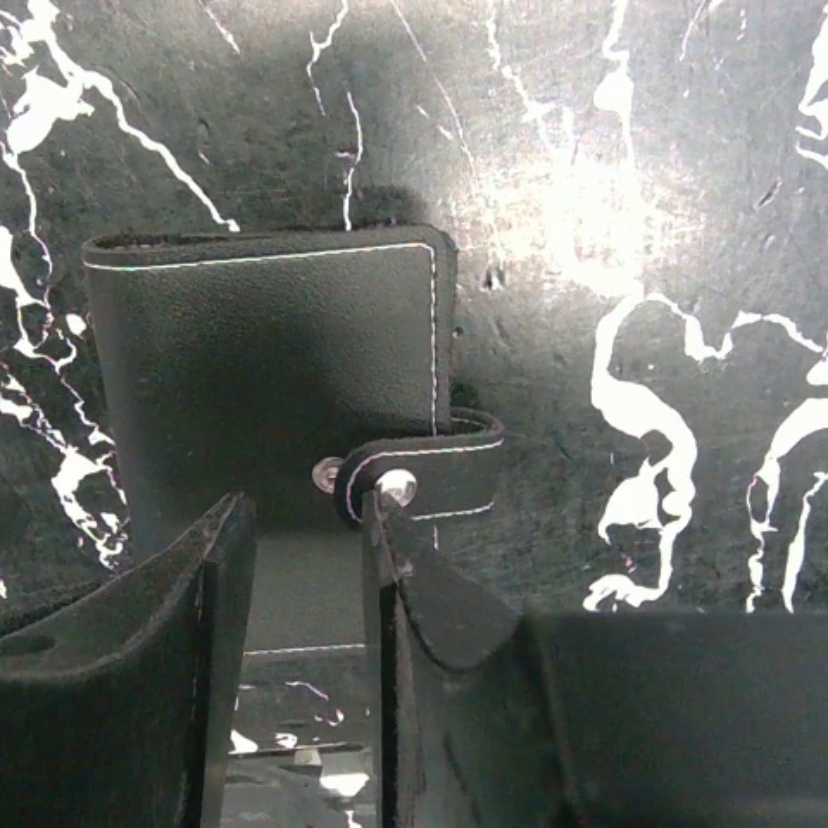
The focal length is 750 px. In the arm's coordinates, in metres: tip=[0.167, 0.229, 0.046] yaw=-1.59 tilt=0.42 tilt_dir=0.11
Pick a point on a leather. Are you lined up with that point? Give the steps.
Leather: pixel (273, 335)
Where the gripper would land: (309, 472)
Error right in the image ≈ -0.007 m
Error up in the image ≈ 0.032 m
Image right, in the arm's axes = (cos(yaw), sin(yaw)) = (cos(-1.59), sin(-1.59)) = (-0.019, -1.000)
Image up, in the arm's axes = (-sin(yaw), cos(yaw)) = (1.000, -0.019)
Move = error right × image right + error up × image up = -0.007 × (-0.019, -1.000) + 0.032 × (1.000, -0.019) = (0.032, 0.006) m
Goal = tip + move = (0.167, 0.229) + (0.032, 0.006) = (0.199, 0.235) m
Distance to move = √(0.032² + 0.006²) = 0.033 m
Lined up (within 0.02 m)? 0.033 ≥ 0.02, so no
